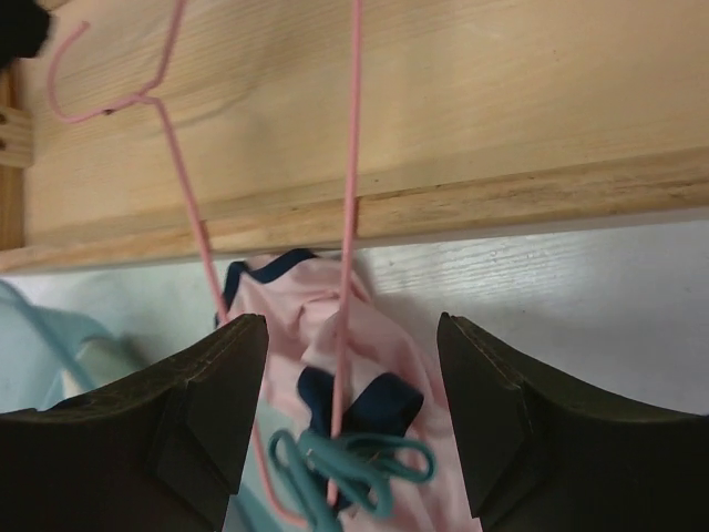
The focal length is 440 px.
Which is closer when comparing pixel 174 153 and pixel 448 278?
pixel 448 278

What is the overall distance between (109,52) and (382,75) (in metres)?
0.235

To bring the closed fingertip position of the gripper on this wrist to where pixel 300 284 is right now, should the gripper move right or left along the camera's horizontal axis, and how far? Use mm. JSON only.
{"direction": "left", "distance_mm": 21}

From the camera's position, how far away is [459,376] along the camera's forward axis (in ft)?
0.406

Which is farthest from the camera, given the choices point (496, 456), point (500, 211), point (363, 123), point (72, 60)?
point (72, 60)

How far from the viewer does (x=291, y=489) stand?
0.612 ft

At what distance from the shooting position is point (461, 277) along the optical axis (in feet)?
0.667

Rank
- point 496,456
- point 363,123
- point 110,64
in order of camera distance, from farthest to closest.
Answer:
1. point 110,64
2. point 363,123
3. point 496,456

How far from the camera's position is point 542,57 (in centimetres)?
18.3

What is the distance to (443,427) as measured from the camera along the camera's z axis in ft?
0.604

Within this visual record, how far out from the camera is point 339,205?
0.176m

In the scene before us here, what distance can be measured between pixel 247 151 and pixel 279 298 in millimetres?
104

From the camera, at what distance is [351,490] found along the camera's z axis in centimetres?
15.5

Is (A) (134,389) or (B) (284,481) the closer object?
(A) (134,389)

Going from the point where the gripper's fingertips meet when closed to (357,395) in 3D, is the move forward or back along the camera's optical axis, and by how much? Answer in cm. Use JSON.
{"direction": "forward", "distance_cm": 2.5}

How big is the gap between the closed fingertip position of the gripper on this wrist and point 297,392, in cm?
5.3

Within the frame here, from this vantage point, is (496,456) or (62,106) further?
(62,106)

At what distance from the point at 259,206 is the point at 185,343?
10.9 centimetres

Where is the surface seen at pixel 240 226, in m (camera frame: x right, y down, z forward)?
(-0.051, -0.017, 0.201)

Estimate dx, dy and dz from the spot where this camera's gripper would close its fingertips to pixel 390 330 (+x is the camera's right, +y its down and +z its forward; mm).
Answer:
(20, 11, 46)

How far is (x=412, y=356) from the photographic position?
0.637 feet

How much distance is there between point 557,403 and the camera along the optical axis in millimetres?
71

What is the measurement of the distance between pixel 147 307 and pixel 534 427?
0.964ft

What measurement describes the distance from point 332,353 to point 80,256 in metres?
0.183

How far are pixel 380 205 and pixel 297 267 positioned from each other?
57 mm

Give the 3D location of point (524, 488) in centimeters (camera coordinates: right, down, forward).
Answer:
(3.1, 4.0, 7.8)

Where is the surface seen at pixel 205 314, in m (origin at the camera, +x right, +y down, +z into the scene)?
(-0.095, 0.032, 0.281)
